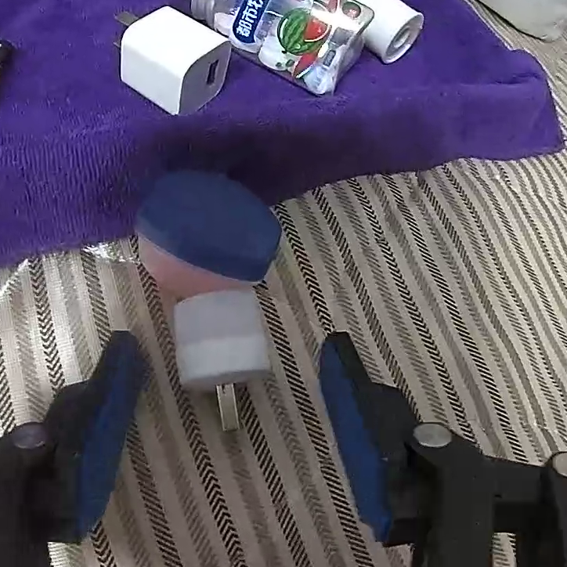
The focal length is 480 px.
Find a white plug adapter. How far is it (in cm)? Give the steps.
Position in the image: (222, 352)
Endpoints: (210, 292), (229, 385)
Apparent size = √((229 − 210)² + (385 − 292)²) = 95 px
Actual size ≈ 2.3 cm
Depth = focal length × actual size / apparent size = 480 × 2.3 / 95 = 11.6 cm
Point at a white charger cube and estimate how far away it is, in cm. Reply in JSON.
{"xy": [173, 59], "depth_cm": 14.7}
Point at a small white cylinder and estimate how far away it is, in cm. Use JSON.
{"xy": [387, 20], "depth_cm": 18.9}
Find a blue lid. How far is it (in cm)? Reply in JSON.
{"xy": [207, 238], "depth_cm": 11.0}
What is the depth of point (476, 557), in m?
0.048
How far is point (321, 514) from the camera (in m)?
0.110
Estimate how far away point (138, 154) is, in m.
0.118
